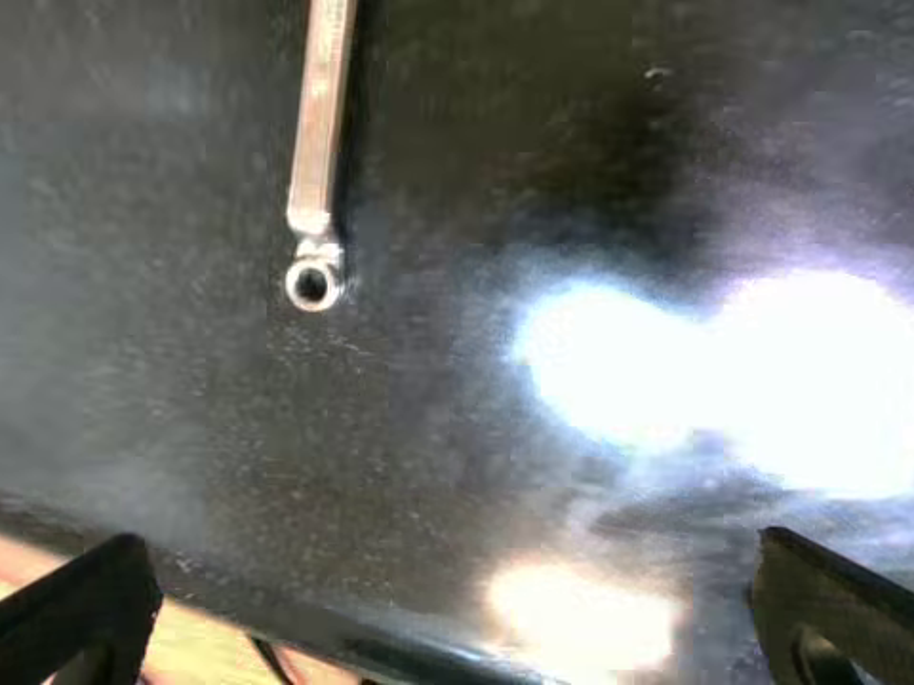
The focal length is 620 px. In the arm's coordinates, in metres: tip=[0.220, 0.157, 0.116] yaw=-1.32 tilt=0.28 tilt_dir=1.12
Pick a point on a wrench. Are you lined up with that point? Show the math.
Wrench: at (317, 273)
Spot straight below the gripper: (533, 364)
Offset right in the picture ≈ -0.073 m
Offset up in the picture ≈ 0.027 m
Picture right, in the arm's axes = (cos(yaw), sin(yaw)) = (cos(-1.32), sin(-1.32)) = (0.248, -0.969)
Picture up, in the arm's axes = (-sin(yaw), cos(yaw)) = (0.969, 0.248)
Move = offset right × picture right + offset up × picture up = -0.073 × (0.248, -0.969) + 0.027 × (0.969, 0.248) = (0.008, 0.077) m
New position = tip + move = (0.220, 0.157) + (0.008, 0.077) = (0.228, 0.234) m
Distance to move = √(0.008² + 0.077²) = 0.077 m
Lined up (within 0.02 m)? 0.077 ≥ 0.02, so no
